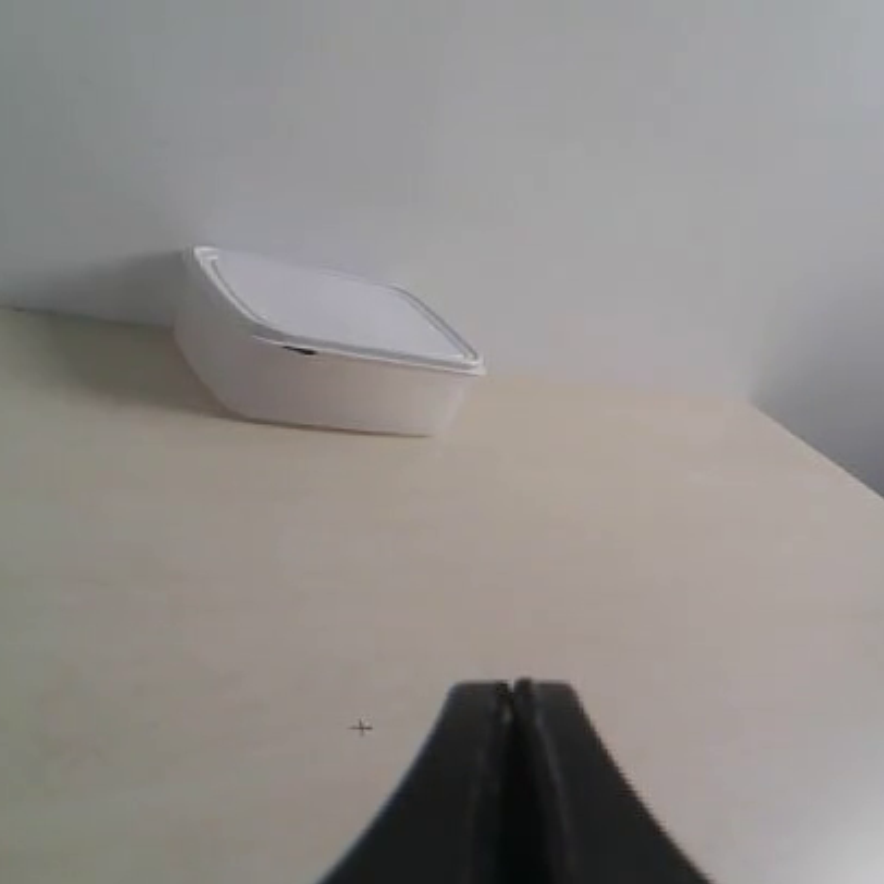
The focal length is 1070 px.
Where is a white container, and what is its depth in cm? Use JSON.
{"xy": [292, 347], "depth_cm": 63.1}
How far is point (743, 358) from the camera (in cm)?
107.7
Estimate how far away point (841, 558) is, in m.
0.853
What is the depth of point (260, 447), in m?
0.634
